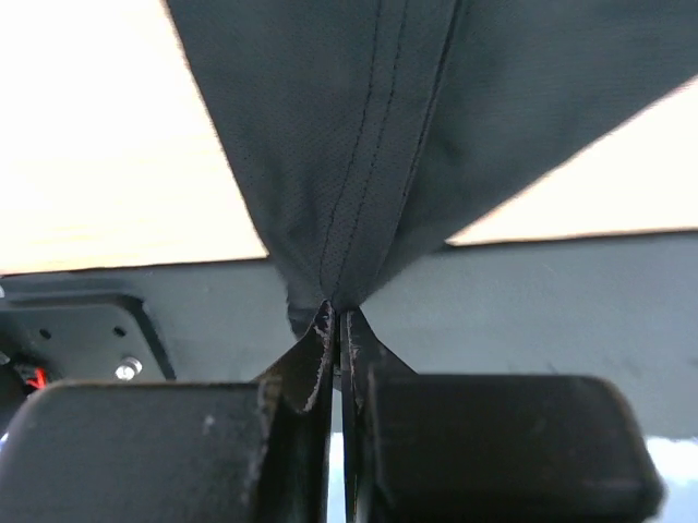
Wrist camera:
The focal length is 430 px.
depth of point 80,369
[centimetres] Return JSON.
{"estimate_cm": 21.8}
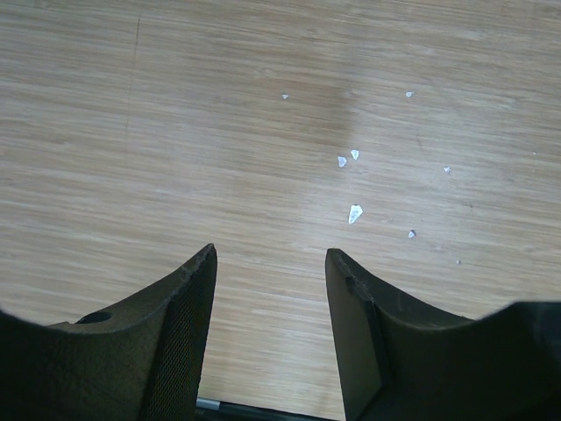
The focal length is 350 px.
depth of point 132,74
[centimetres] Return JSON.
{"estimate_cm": 23.3}
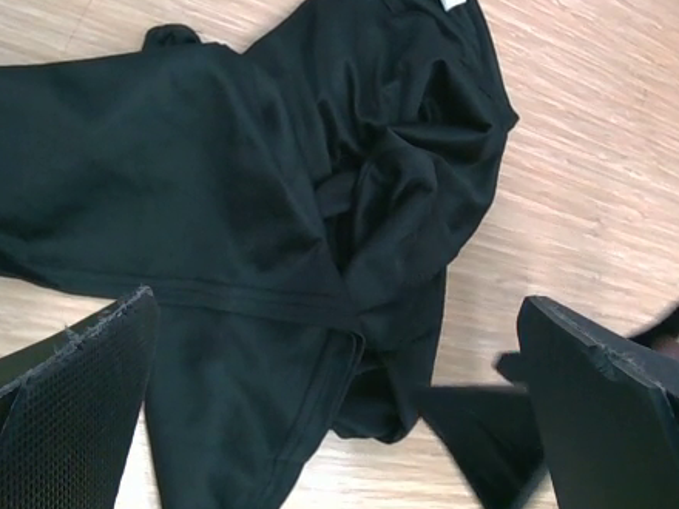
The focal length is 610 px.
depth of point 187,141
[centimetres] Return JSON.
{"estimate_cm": 31.1}
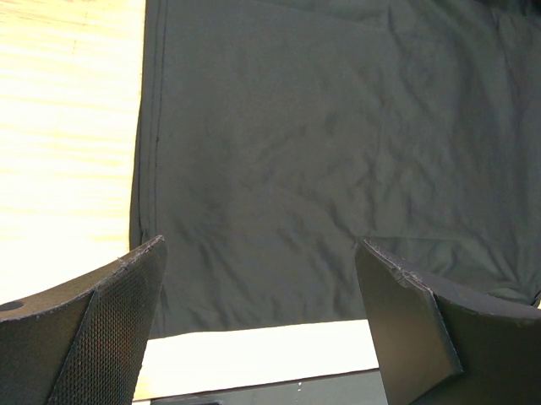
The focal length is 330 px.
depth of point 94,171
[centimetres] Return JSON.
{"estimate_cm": 29.8}
